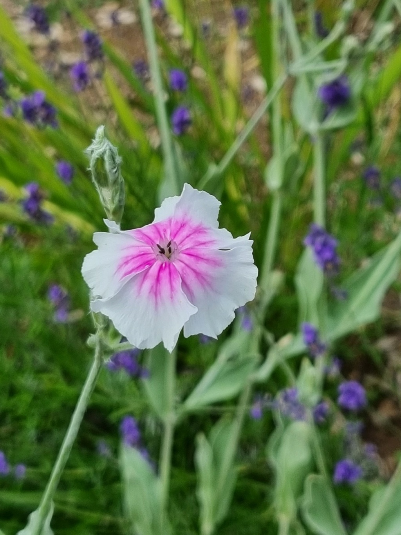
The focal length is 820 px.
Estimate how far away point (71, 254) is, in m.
0.325
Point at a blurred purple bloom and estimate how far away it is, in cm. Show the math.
Position in the image: (323, 249)
Edges: (311, 223), (335, 274)
Size in pixels = √((335 - 311)² + (274 - 223)²) = 56 px
Actual size ≈ 1.8 cm
Depth = focal length × actual size / size in pixels = 820 × 1.8 / 56 = 26.4 cm
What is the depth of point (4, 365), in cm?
27.6
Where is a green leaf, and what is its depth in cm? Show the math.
Position in the image: (291, 466)
Edges: (285, 517), (298, 421)
Size in pixels = √((298 - 285)² + (517 - 421)²) = 97 px
Actual size ≈ 3.0 cm
Depth = focal length × actual size / size in pixels = 820 × 3.0 / 97 = 25.4 cm
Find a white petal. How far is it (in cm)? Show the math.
Position in the image: (149, 307)
Edges: (113, 321), (185, 294)
Size in pixels = √((185 - 113)² + (321 - 294)²) = 77 px
Actual size ≈ 1.5 cm
Depth = focal length × actual size / size in pixels = 820 × 1.5 / 77 = 16.0 cm
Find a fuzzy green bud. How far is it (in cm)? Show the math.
Position in the image: (107, 175)
Edges: (99, 127), (118, 224)
Size in pixels = √((118 - 99)² + (224 - 127)²) = 99 px
Actual size ≈ 1.9 cm
Depth = focal length × actual size / size in pixels = 820 × 1.9 / 99 = 15.7 cm
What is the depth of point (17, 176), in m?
0.335
